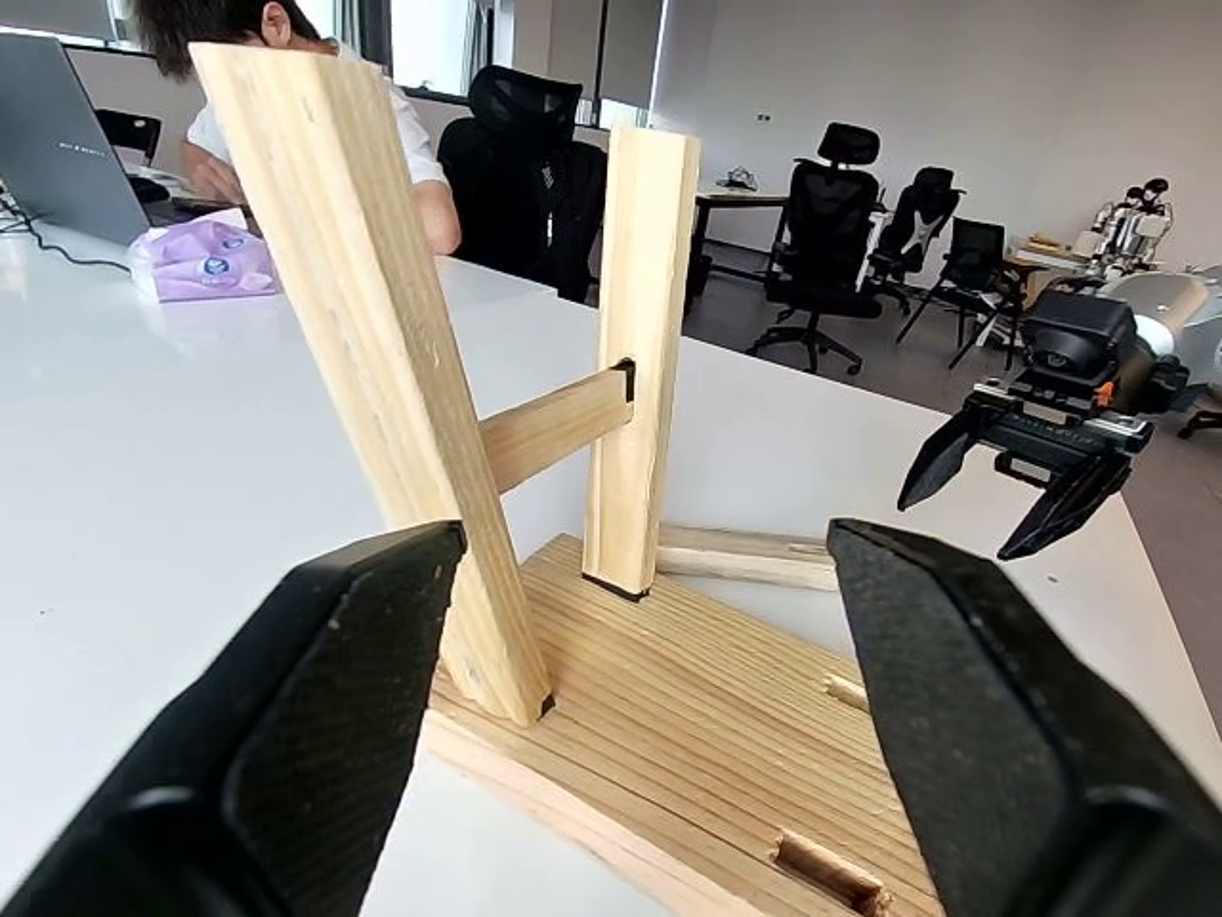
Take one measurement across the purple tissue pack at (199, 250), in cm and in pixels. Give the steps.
True size ≈ 8.3 cm
Edges: (193, 221), (209, 299)
Size in the image = √((209 − 193)² + (299 − 221)²) = 80 px
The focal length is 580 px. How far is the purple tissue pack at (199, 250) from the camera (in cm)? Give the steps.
Distance = focal length × true size ÷ size in the image = 580 × 8.3 ÷ 80 = 60.2 cm
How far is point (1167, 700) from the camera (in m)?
0.331
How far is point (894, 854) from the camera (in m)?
0.208
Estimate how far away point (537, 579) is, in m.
0.302
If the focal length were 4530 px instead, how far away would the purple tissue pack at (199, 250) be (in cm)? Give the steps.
Distance = focal length × true size ÷ size in the image = 4530 × 8.3 ÷ 80 = 470.0 cm
